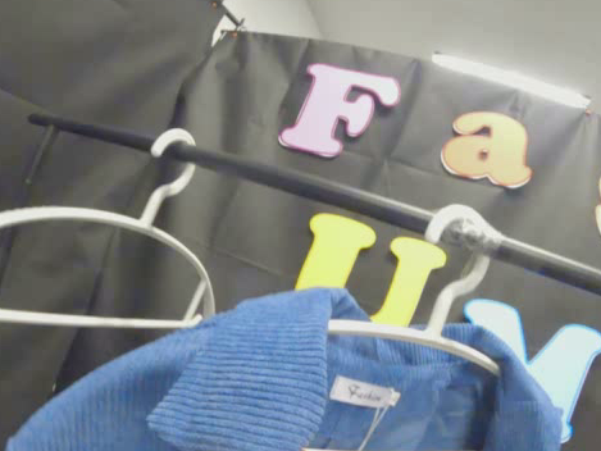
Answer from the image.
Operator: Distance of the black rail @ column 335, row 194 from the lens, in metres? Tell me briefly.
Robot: Maybe 0.284 meters.
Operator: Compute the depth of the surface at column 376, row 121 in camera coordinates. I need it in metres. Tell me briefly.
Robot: The surface at column 376, row 121 sits about 1.085 meters away.
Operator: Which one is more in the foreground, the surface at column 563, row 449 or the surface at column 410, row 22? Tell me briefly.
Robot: The nearer one is the surface at column 563, row 449.
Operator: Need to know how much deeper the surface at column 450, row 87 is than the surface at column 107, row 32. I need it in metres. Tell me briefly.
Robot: I'd say 0.199 meters.
